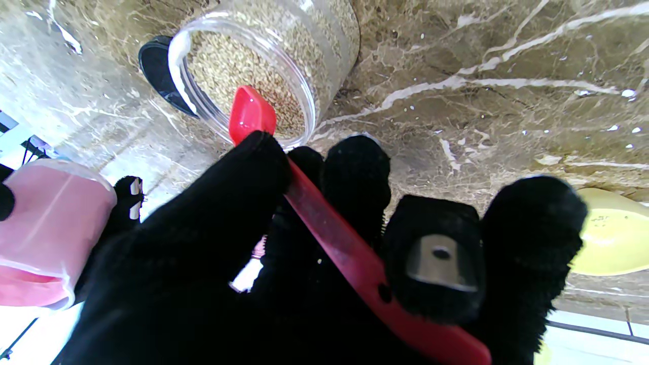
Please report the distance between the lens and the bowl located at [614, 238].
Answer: It's about 23.1 cm away.
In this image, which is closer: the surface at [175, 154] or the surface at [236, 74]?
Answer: It's the surface at [236, 74].
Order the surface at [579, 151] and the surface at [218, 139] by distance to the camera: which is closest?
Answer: The surface at [579, 151], it seems.
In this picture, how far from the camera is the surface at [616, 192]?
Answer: Depth: 21.6 cm.
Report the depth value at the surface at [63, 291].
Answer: 14.9 cm.
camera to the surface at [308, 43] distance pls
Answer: It's roughly 14.4 cm from the lens.
